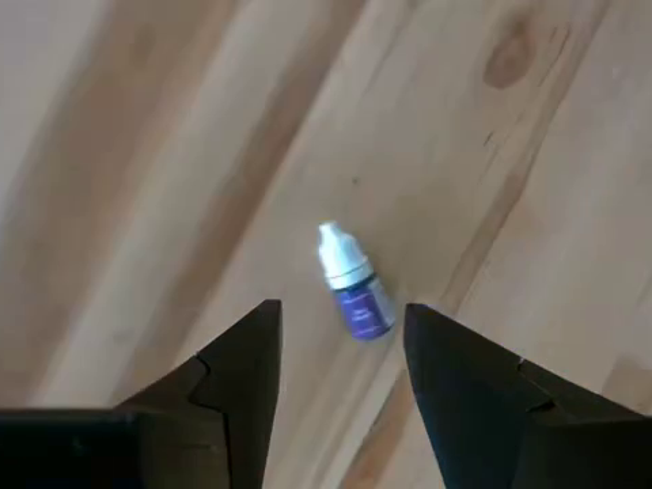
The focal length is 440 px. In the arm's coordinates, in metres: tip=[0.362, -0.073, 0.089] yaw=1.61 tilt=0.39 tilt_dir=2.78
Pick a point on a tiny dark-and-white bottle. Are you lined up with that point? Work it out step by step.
Tiny dark-and-white bottle: at (352, 283)
Spot straight below the gripper: (305, 294)
Error right in the image: about 0.016 m
Error up in the image: about 0.005 m
Image right, in the arm's axes = (cos(yaw), sin(yaw)) = (cos(1.61), sin(1.61)) = (-0.039, 0.999)
Image up, in the arm's axes = (-sin(yaw), cos(yaw)) = (-0.999, -0.039)
Move = error right * image right + error up * image up = 0.016 * (-0.039, 0.999) + 0.005 * (-0.999, -0.039) = (-0.006, 0.016) m
New position = tip + move = (0.362, -0.073) + (-0.006, 0.016) = (0.356, -0.057) m
Distance to move = sqrt((-0.006)^2 + 0.016^2) = 0.017 m
Lined up (within 0.02 m)? 0.017 < 0.02, so yes
